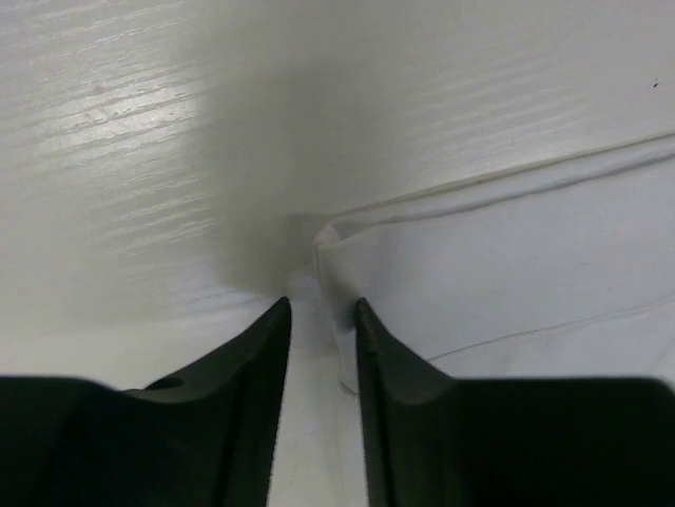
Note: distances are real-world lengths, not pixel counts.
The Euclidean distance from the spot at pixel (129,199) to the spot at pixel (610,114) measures 16.3 cm.
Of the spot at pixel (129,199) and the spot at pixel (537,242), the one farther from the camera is the spot at pixel (537,242).
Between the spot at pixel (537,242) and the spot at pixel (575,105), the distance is 5.1 cm.
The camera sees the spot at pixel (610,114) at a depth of 14.1 cm.
